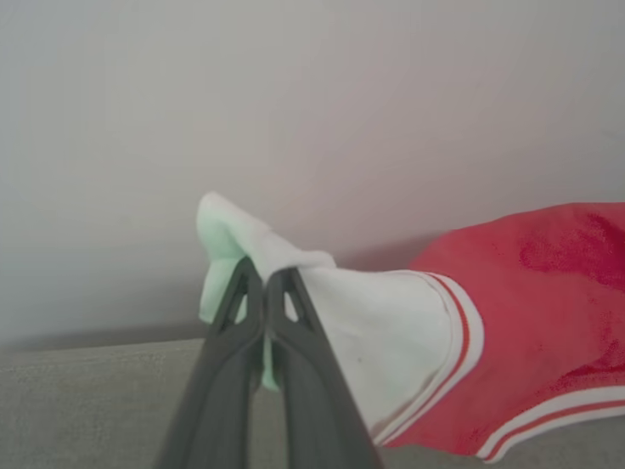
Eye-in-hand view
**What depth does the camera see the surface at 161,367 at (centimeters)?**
~23.5 cm

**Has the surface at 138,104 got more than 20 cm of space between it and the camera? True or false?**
True

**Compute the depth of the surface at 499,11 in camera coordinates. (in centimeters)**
~26.3 cm

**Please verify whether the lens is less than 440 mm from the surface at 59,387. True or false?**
True

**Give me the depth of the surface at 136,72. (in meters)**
~0.265 m

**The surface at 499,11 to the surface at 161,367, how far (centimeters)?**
~29.8 cm

